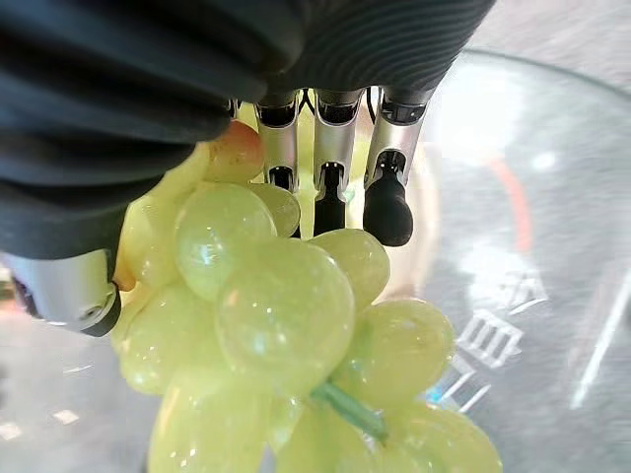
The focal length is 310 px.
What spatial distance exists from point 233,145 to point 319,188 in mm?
58

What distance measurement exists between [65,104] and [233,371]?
51mm

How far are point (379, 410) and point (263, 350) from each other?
29mm

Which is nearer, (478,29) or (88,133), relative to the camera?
(88,133)

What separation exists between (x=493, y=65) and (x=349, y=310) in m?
0.180

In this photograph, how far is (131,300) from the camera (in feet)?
0.282

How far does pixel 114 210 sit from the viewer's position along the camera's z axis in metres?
0.060

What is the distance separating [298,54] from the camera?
5.5 centimetres

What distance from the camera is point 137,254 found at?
0.267 feet

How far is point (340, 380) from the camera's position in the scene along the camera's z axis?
2.62 inches

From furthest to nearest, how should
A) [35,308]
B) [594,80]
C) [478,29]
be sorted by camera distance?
[478,29], [594,80], [35,308]

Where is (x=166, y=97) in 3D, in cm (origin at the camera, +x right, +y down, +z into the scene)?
(-2.1, -2.5, 4.8)

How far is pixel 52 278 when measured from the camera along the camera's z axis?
62mm

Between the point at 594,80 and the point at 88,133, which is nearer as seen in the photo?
the point at 88,133

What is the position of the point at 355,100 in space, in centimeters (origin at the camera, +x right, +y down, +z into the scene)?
(1.9, -5.6, 11.4)

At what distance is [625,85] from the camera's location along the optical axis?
5.70 inches

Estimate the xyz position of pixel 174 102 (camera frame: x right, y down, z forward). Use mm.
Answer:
(-21, -24, 50)

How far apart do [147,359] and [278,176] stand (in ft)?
0.312

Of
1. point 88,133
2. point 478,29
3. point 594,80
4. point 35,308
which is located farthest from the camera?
point 478,29

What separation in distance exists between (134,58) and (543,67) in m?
0.201

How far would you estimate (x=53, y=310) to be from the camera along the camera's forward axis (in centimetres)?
6.8

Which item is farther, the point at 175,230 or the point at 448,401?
the point at 448,401

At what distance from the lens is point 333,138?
12.6 cm
